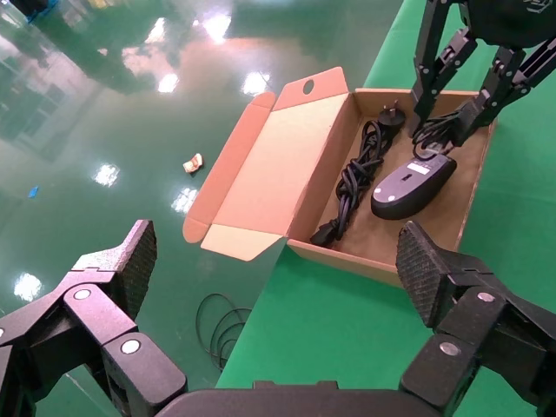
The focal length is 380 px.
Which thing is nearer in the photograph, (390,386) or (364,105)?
(390,386)

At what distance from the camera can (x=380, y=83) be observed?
1.912ft

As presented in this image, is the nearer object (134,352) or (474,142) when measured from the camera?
(134,352)

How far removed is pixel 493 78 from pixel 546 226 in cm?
17.2

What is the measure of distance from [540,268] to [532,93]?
0.223 m

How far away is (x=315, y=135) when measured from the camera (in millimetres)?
531

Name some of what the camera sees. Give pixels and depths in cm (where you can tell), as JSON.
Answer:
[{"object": "box", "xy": [268, 182], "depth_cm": 54.5}, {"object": "power cord", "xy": [356, 174]}, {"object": "black mouse", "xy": [406, 186], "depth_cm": 43.1}]

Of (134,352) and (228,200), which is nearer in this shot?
(134,352)

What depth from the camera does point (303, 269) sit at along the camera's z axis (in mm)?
481

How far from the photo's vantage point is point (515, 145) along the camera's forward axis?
0.455 metres

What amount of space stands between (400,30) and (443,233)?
1.179 ft

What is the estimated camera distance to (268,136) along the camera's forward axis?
23.91 inches

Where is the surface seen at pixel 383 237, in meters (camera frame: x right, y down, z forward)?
(0.125, 0.035, 0.460)

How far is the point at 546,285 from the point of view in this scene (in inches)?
14.89

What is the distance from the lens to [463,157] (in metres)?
0.465

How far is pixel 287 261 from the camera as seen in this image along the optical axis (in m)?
0.495

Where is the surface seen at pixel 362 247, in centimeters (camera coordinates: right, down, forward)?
(10.2, 4.7, 46.5)

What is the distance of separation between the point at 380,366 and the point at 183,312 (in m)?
1.128
